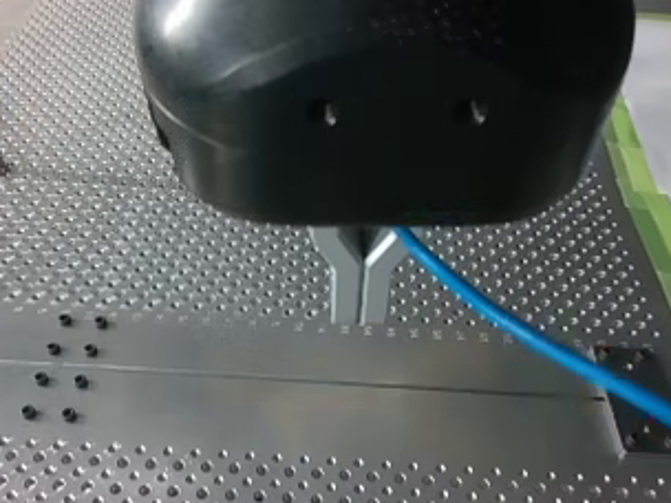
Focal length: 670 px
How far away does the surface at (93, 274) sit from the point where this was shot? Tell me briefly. Maybe 59.7 cm.
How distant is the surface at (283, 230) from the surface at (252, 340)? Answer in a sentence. I'd say 13.8 cm.
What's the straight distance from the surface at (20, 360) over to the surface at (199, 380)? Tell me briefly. Just about 14.5 cm.
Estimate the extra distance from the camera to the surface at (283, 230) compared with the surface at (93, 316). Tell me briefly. Approximately 9.3 cm.
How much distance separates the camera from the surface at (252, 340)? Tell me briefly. Estimated at 55.8 cm.
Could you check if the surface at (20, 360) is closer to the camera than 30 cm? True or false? False
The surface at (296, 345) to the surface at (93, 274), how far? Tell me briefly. Somewhere around 19.8 cm.
